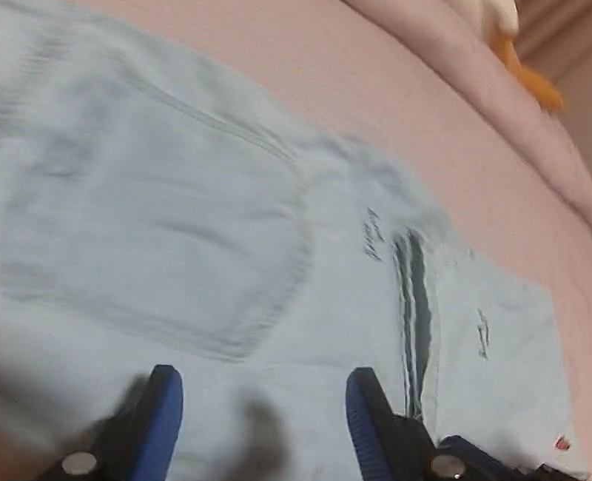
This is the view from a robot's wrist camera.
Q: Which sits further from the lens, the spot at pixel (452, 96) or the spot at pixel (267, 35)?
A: the spot at pixel (452, 96)
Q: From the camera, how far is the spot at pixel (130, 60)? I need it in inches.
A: 8.1 in
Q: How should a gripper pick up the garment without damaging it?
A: Pinch a fold gently and lift slowly.
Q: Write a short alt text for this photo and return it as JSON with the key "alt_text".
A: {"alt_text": "Light blue denim garment lying on a pink fabric surface, with gripper fingers at the bottom edge"}
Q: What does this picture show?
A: A pale denim garment with a stitched pocket lies spread on pink fabric, with the dark and blue fingers of a gripper reaching in from below.
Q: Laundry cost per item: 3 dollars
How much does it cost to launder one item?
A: It costs 3 dollars per item.
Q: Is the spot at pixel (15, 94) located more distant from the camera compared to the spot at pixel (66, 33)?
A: no
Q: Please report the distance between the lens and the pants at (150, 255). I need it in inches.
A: 6.3 in
